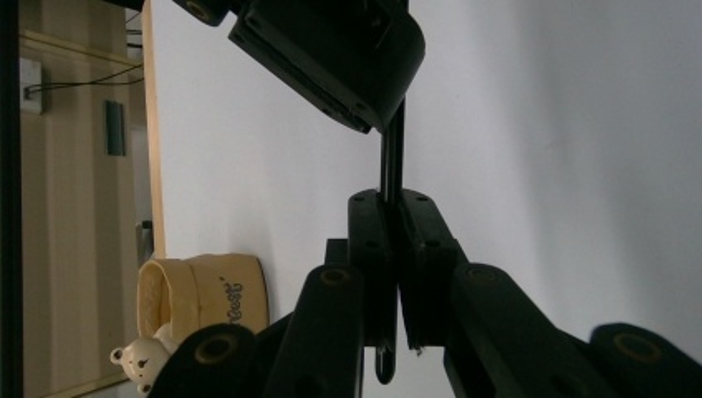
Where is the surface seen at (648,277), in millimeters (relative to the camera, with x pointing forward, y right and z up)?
(133, 111, -29)

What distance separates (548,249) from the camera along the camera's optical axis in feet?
0.512

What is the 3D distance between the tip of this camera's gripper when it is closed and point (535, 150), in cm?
9.0

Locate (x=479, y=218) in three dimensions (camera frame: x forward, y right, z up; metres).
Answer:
(0.177, 0.062, -0.009)

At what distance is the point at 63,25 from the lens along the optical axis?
129.0 centimetres

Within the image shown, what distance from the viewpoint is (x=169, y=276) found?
246 millimetres

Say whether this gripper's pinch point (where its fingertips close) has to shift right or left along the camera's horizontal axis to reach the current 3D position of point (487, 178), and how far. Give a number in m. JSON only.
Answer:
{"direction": "right", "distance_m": 0.056}

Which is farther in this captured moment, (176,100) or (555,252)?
(176,100)

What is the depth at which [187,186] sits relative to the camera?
15.58 inches

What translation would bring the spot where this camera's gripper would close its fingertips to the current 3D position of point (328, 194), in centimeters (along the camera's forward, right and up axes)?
(13.4, -2.6, 1.0)

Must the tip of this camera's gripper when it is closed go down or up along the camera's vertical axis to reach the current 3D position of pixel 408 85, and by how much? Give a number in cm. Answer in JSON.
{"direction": "up", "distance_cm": 3.5}

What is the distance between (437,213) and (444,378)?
135 millimetres

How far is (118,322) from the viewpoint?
1274 millimetres

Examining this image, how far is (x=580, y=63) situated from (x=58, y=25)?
5.597ft

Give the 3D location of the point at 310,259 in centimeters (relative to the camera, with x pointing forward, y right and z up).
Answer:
(26.0, -3.0, -4.4)

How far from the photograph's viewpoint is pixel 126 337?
1.286 metres

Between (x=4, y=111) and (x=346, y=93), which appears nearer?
(x=346, y=93)

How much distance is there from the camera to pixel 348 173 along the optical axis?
23.5cm

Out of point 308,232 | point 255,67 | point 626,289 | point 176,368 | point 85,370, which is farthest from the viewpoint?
point 85,370

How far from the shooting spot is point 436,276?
7.7 cm

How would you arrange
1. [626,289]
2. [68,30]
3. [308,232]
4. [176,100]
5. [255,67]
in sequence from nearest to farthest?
[626,289]
[308,232]
[255,67]
[176,100]
[68,30]

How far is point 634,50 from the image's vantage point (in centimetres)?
13.6

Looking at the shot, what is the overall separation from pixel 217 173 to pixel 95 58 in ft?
4.589

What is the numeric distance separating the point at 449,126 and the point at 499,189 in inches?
1.65

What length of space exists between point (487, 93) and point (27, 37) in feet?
5.368

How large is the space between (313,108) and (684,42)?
196 millimetres

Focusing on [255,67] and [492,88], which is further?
[255,67]
